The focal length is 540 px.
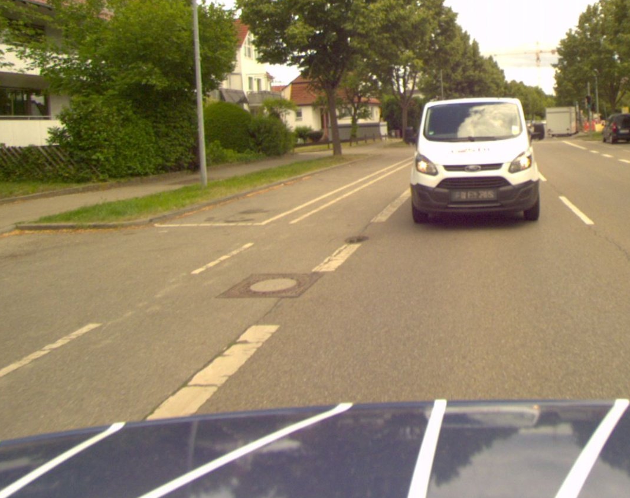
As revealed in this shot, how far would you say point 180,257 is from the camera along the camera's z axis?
802 centimetres

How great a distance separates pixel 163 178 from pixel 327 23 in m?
9.23

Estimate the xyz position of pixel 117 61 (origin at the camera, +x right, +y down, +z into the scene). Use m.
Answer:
(-5.65, -5.54, 16.71)

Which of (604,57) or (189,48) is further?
(604,57)

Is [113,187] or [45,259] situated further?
[113,187]

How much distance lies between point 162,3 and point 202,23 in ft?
13.1

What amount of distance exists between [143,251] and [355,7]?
1491cm

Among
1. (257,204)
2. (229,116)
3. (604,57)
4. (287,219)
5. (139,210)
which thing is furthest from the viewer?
(604,57)

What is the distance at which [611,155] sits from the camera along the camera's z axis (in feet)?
69.9

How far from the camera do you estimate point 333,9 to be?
67.5 ft

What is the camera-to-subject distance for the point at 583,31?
123 feet

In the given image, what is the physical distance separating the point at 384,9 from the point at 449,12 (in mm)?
19685

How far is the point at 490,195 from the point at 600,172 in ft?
30.6

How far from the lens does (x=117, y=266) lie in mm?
7928

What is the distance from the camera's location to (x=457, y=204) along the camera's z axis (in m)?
7.90

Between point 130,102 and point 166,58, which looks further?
point 130,102

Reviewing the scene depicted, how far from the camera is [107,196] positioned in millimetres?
14963

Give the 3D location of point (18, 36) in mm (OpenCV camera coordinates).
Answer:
(-7031, -5245, 14289)

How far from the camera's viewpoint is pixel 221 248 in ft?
27.7

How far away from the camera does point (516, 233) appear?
7789mm

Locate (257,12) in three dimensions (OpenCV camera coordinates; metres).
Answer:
(-2.32, -9.31, 21.05)

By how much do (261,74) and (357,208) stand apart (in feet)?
127

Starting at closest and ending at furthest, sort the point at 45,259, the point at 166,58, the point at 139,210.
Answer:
1. the point at 45,259
2. the point at 139,210
3. the point at 166,58
